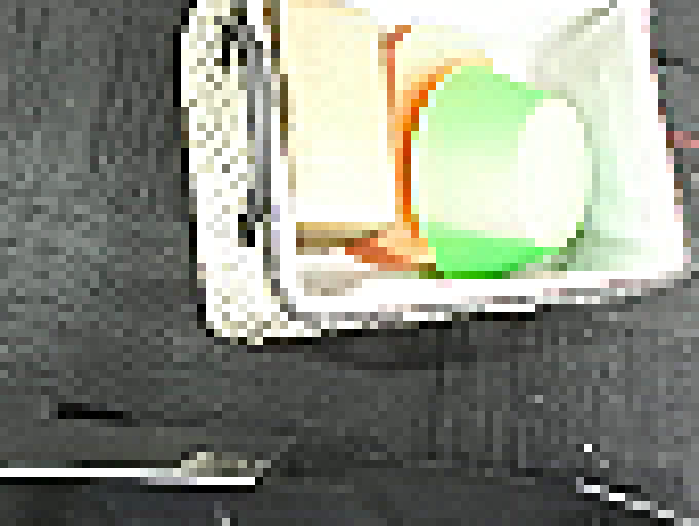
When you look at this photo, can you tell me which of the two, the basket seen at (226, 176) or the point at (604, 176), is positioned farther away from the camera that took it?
That's the point at (604, 176).
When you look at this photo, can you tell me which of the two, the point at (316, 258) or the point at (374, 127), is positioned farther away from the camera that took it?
That's the point at (316, 258).
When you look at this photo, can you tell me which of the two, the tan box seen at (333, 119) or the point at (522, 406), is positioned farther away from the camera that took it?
That's the point at (522, 406).
